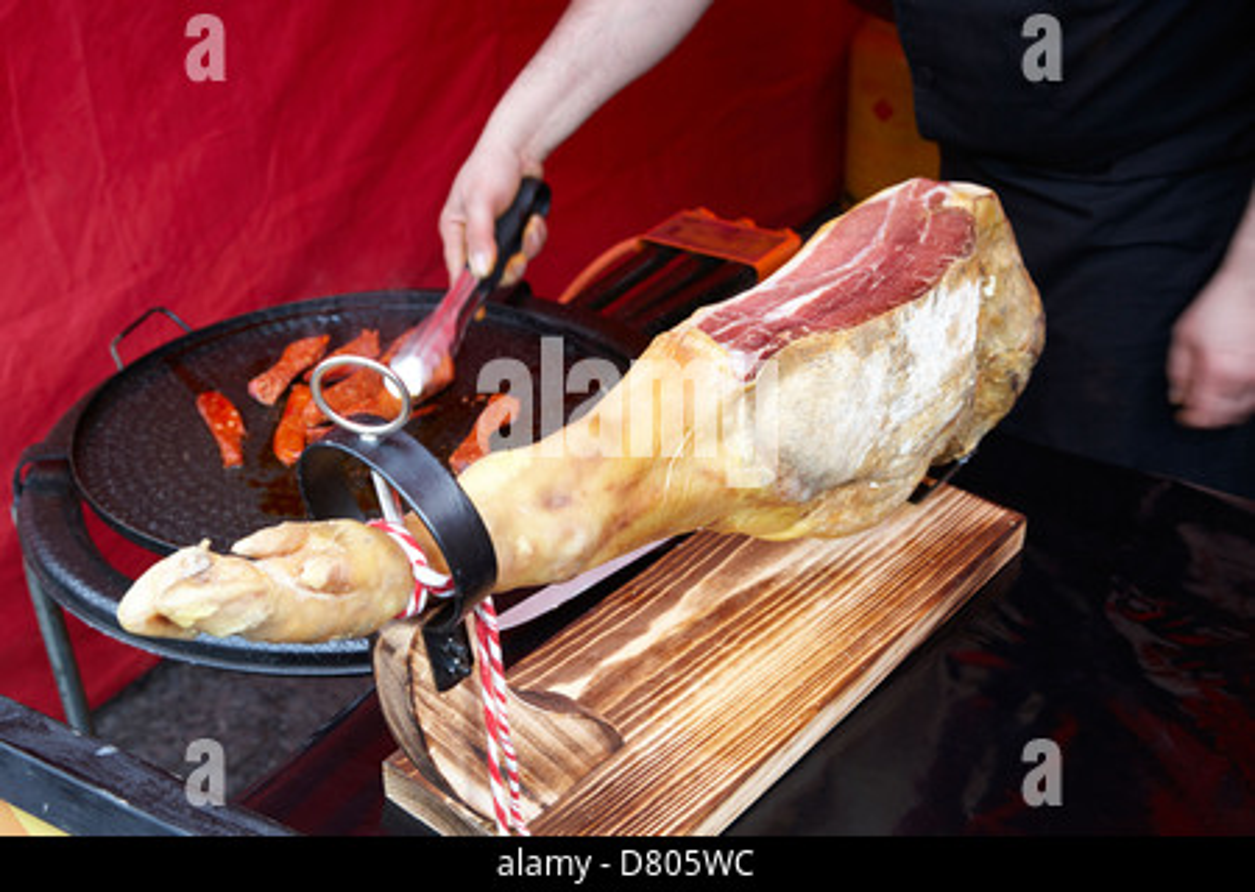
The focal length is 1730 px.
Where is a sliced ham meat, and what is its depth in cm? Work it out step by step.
Pixel: (759, 408)
Edges: (149, 625), (1027, 282)
Apparent span = sqrt((1027 - 149)**2 + (625 - 282)**2) = 943 px
True span ~ 65.2 cm
Distance = focal length * true span / apparent span = 1730 * 65.2 / 943 = 119.6 cm
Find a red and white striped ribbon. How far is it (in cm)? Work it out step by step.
Pixel: (486, 678)
Edges: (402, 525), (525, 834)
Apparent span = sqrt((525 - 402)**2 + (834 - 525)**2) = 333 px
True span ~ 20.8 cm
Distance = focal length * true span / apparent span = 1730 * 20.8 / 333 = 108.1 cm
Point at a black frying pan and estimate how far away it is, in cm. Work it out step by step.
Pixel: (232, 503)
Edges: (76, 475), (628, 335)
Apparent span = sqrt((628 - 76)**2 + (475 - 335)**2) = 569 px
True span ~ 47.2 cm
Distance = focal length * true span / apparent span = 1730 * 47.2 / 569 = 143.5 cm
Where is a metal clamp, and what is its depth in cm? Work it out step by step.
Pixel: (428, 508)
Edges: (344, 430), (472, 664)
Apparent span = sqrt((472 - 344)**2 + (664 - 430)**2) = 267 px
True span ~ 14.8 cm
Distance = focal length * true span / apparent span = 1730 * 14.8 / 267 = 95.9 cm
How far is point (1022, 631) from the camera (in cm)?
131.5
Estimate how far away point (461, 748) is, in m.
1.152
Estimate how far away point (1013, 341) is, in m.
1.362
